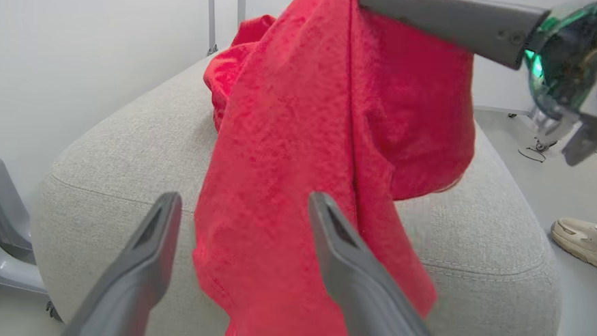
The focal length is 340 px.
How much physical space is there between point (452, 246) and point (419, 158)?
134 mm

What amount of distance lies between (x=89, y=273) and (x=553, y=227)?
3.428 feet

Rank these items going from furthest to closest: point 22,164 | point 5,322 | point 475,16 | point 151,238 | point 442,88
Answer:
point 22,164, point 5,322, point 442,88, point 475,16, point 151,238

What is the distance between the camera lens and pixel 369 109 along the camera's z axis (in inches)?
7.01

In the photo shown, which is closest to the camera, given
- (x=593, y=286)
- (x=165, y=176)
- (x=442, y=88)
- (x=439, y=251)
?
(x=442, y=88)

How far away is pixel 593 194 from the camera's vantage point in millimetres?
1150

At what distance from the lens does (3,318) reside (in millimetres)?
505

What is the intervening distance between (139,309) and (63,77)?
2.450 feet

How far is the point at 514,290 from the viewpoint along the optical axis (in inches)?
10.84

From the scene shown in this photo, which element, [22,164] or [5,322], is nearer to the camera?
[5,322]

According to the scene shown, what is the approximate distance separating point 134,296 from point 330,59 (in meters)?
0.148

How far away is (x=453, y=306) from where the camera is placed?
0.271 meters

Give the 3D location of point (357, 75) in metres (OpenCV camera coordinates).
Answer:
(0.029, -0.047, 0.177)

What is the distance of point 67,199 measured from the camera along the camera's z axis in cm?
31.7

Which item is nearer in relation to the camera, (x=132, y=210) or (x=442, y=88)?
(x=442, y=88)

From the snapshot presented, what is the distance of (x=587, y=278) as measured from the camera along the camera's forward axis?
0.751 m

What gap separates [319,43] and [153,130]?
10.59 inches

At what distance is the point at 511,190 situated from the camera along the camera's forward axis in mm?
358

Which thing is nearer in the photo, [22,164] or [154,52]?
[22,164]

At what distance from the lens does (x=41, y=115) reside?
592 millimetres

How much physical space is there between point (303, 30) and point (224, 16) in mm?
1346

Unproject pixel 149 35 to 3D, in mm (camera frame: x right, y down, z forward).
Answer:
(-426, -381, 922)

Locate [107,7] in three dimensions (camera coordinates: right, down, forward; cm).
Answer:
(-44.0, -37.4, 72.6)
